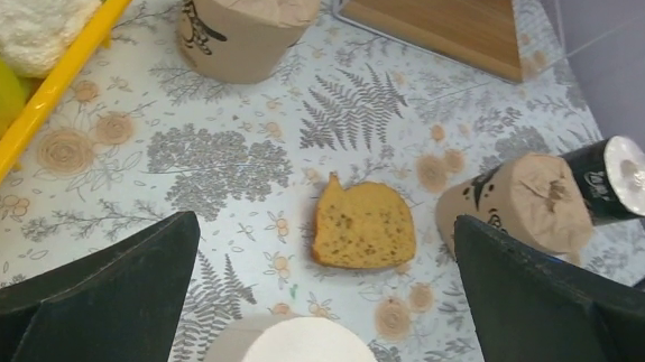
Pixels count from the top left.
[request] Is the bread slice positioned on the right or on the left of the tan roll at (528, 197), as seen in the image?
[reply] left
[request] Would the gripper's fingertips be past the bread slice after a 11 centimeters push forward?
[reply] no
[request] Is advancing the gripper 10 centimeters enough to take its fingertips past the tan roll?
[reply] no
